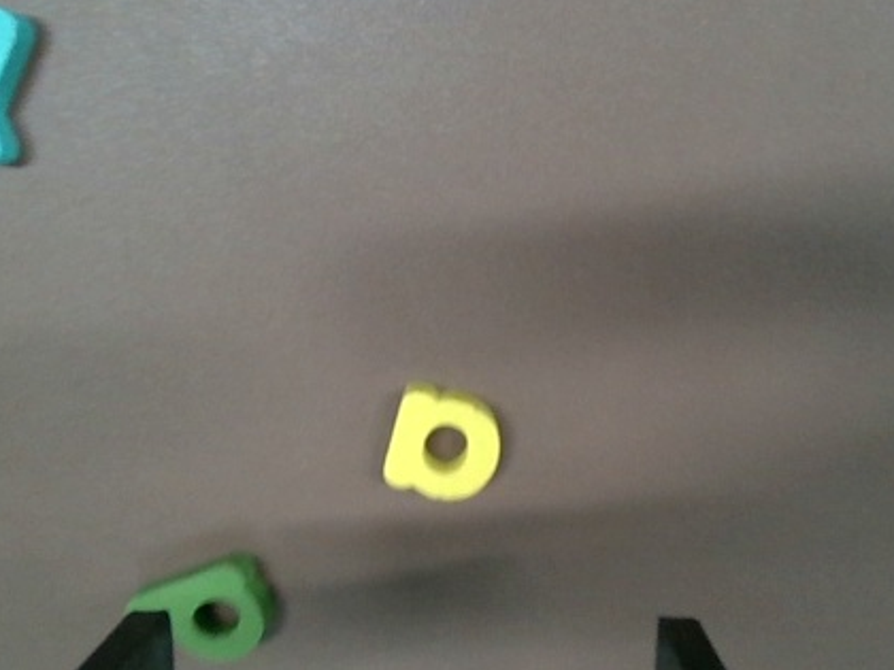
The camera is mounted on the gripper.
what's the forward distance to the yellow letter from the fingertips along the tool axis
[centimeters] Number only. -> 3.1
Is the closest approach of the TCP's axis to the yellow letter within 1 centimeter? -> No
